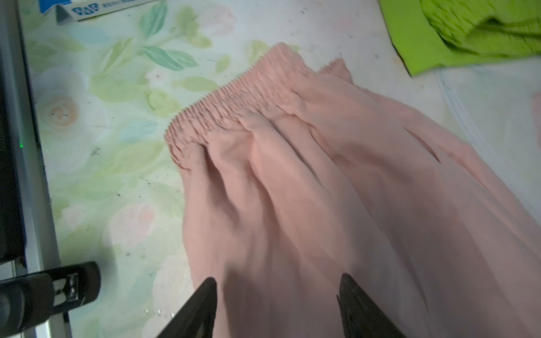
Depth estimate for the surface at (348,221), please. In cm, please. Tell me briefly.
The surface at (348,221) sits 13.9 cm from the camera.
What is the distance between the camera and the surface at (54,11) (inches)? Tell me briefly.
Seen from the camera, the surface at (54,11) lies at a depth of 7.6 in.
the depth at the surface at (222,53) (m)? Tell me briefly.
The surface at (222,53) is at a depth of 0.202 m.
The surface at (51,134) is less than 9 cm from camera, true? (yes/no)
No
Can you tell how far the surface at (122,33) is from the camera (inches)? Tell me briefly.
In camera coordinates, the surface at (122,33) has a depth of 7.7 in.
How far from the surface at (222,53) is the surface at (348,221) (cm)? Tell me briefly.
The estimated distance from the surface at (222,53) to the surface at (348,221) is 19.8 cm.
